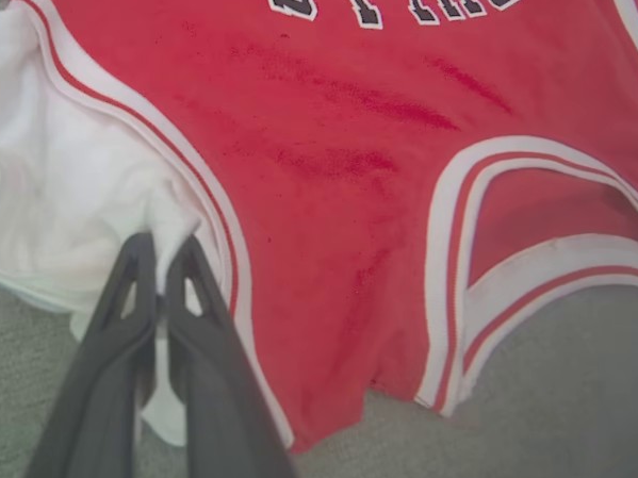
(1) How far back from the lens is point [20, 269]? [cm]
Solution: Estimated at 11.9 cm.
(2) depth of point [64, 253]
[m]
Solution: That's 0.123 m.
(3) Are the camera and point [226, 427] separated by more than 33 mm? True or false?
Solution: True.
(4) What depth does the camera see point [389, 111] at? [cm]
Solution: It's 21.9 cm away.
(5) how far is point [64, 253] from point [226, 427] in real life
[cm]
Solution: Around 8.1 cm.
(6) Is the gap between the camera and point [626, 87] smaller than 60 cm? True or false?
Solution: True.
